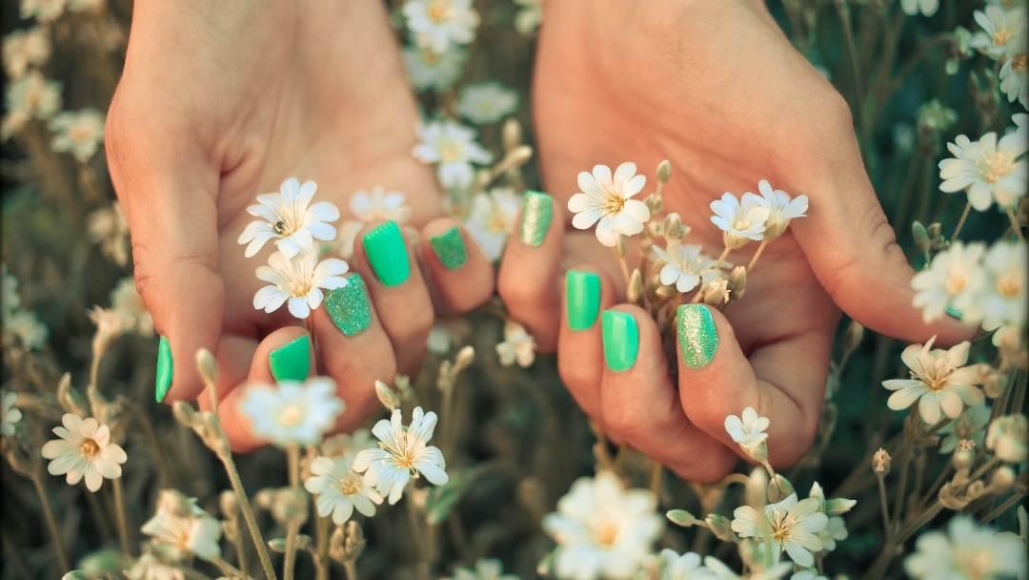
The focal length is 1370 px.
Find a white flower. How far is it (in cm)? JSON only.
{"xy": [292, 410], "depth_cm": 27.1}
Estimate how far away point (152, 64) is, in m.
0.340
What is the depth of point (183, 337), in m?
0.318
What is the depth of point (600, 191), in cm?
34.2
